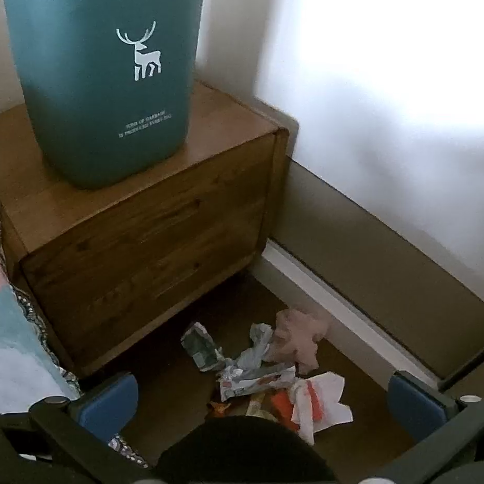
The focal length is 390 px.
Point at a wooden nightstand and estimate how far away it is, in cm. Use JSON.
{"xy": [143, 247], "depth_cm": 52.5}
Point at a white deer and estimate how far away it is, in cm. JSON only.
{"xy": [148, 59], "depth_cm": 33.7}
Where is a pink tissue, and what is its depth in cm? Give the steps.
Position in the image: (299, 338)
Opposite edges: (291, 361), (305, 313)
Size in pixels = √((305 - 291)² + (361 - 313)²) = 50 px
Actual size ≈ 10.0 cm
Depth = focal length × actual size / size in pixels = 390 × 10.0 / 50 = 78.0 cm
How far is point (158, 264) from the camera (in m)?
0.58
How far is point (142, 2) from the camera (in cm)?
27.8
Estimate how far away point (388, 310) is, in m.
0.71
